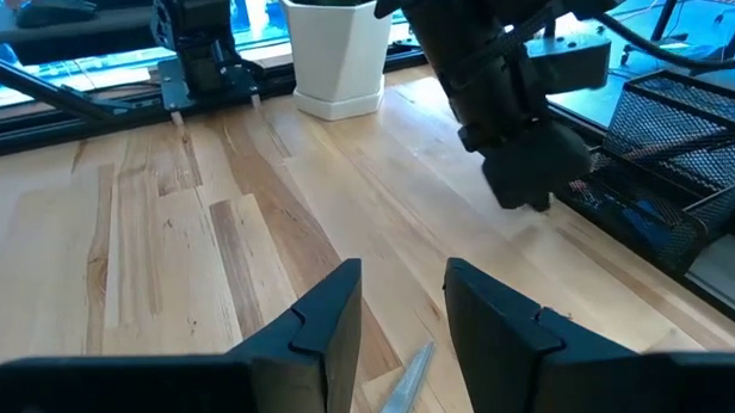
camera to the spot at pixel <201, 254> distance pls
Round it.
=> 13 inches
What distance is the spot at pixel <426, 111> from the camera at? Round it.
=> 21 inches
Between the spot at pixel <261, 137> and the spot at pixel <496, 370>, what's closest to the camera?
=> the spot at pixel <496, 370>
Which is further into the scene, the spot at pixel <148, 81> or the spot at pixel <352, 309>?
=> the spot at pixel <148, 81>
Distance of the spot at pixel <496, 370> relative to the spot at pixel <148, 81>? Round it.
=> 27 inches
Say the depth of the spot at pixel <395, 102>. Round it.
=> 22 inches
